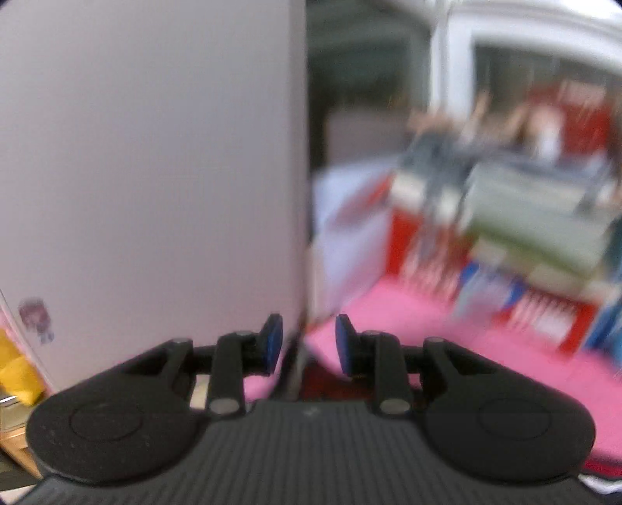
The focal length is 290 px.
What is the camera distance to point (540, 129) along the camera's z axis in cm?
26.5

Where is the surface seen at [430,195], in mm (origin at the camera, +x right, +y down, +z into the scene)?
(174, -83, 400)

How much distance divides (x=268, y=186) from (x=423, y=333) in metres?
0.289

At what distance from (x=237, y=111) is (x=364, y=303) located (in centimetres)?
33.5

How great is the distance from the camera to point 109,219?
0.181 m

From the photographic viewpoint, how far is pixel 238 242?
281 mm

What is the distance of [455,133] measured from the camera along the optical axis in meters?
0.425

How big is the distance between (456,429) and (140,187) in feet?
0.773

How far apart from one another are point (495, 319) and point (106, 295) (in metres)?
0.506

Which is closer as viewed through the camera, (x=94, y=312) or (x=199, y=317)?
(x=94, y=312)

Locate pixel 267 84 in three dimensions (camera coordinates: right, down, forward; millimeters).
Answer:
(-44, -162, 247)

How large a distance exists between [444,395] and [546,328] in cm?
42.8

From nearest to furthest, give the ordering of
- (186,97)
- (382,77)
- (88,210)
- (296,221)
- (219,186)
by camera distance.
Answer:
1. (88,210)
2. (186,97)
3. (219,186)
4. (296,221)
5. (382,77)

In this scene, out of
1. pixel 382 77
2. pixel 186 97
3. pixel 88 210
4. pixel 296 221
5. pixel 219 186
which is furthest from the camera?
pixel 382 77

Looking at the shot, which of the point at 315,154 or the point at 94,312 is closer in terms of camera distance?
the point at 94,312

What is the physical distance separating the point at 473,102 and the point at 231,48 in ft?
1.794

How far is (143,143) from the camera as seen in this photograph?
0.601 ft

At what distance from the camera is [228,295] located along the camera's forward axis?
0.955 feet

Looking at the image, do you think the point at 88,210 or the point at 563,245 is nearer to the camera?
the point at 88,210

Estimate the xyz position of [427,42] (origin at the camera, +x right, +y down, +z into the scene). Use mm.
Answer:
(241, -438, 458)

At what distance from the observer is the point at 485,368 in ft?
0.243

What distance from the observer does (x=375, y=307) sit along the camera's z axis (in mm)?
440

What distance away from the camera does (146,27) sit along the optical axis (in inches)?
5.69
